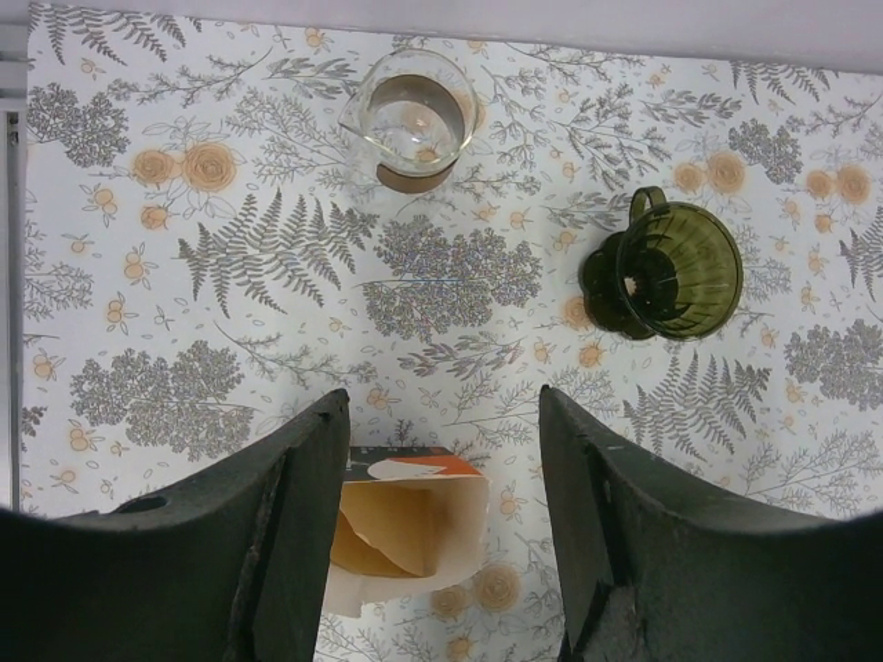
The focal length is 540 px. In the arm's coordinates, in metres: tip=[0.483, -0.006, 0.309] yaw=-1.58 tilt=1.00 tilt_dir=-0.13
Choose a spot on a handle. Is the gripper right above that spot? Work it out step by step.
Handle: pixel (649, 196)
Where the gripper would land: (383, 401)
Gap right in the picture ≈ 0.199 m
Gap up in the picture ≈ 0.155 m
Picture right, in the arm's axes = (cos(yaw), sin(yaw)) = (cos(-1.58), sin(-1.58)) = (-0.009, -1.000)
Picture up, in the arm's axes = (-sin(yaw), cos(yaw)) = (1.000, -0.009)
Move = gap right × picture right + gap up × picture up = 0.199 × (-0.009, -1.000) + 0.155 × (1.000, -0.009) = (0.153, -0.200) m
Goal = tip + move = (0.483, -0.006) + (0.153, -0.200) = (0.636, -0.206) m
Length of the move = √(0.153² + (-0.200)²) = 0.252 m
Lined up (within 0.02 m)? 0.252 ≥ 0.02, so no
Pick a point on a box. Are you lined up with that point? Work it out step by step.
Box: pixel (411, 517)
Where the gripper would land: (383, 401)
Gap right in the picture ≈ 0.011 m
Gap up in the picture ≈ -0.069 m
Picture right, in the arm's axes = (cos(yaw), sin(yaw)) = (cos(-1.58), sin(-1.58)) = (-0.009, -1.000)
Picture up, in the arm's axes = (-sin(yaw), cos(yaw)) = (1.000, -0.009)
Move = gap right × picture right + gap up × picture up = 0.011 × (-0.009, -1.000) + (-0.069) × (1.000, -0.009) = (-0.069, -0.010) m
Goal = tip + move = (0.483, -0.006) + (-0.069, -0.010) = (0.414, -0.016) m
Length of the move = √((-0.069)² + (-0.010)²) = 0.070 m
Lined up (within 0.02 m)? 0.070 ≥ 0.02, so no
